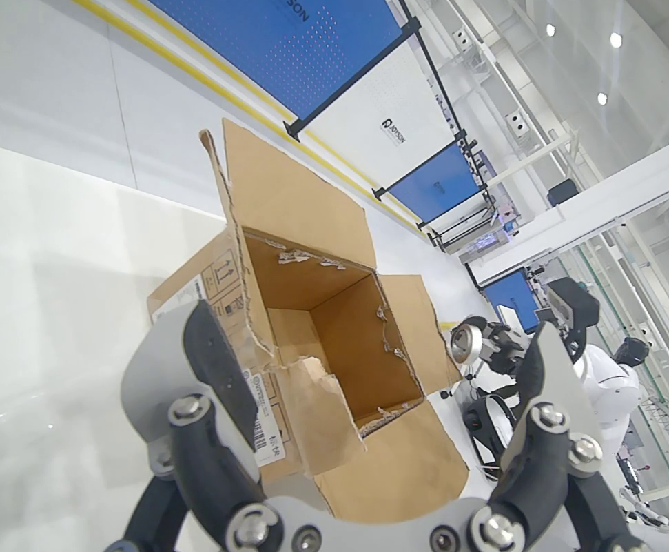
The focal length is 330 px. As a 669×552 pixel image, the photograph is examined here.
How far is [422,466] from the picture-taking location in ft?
1.23

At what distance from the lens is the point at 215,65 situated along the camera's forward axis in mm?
2196

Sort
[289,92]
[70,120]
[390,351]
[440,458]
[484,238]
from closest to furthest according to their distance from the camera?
[440,458], [390,351], [70,120], [289,92], [484,238]

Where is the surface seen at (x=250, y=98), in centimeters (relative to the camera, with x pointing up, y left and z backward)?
(120.5, 56.7, -241.2)

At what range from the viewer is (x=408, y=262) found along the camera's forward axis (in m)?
3.82

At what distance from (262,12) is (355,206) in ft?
6.42

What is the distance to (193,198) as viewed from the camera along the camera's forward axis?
1543 mm

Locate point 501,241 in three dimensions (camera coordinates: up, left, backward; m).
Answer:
(0.700, -3.302, -6.257)

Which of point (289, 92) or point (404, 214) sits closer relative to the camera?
point (289, 92)

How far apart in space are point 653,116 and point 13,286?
28.003 ft

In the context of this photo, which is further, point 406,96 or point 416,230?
point 416,230

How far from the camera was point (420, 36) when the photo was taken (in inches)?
89.69

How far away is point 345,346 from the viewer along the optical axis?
23.02 inches

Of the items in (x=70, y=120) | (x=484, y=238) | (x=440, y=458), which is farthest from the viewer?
(x=484, y=238)

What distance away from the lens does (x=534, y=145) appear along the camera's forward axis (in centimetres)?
656.8

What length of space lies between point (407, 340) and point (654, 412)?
29.468ft

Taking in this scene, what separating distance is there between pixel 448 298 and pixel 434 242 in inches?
48.56

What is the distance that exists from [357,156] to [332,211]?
2.92 meters

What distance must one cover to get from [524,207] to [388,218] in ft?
13.84

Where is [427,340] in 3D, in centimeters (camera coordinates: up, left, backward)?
(-11.8, -17.2, -58.6)

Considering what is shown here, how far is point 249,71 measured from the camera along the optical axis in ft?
7.38

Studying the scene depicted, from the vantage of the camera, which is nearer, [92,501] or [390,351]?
[92,501]

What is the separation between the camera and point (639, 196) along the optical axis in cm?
505.3
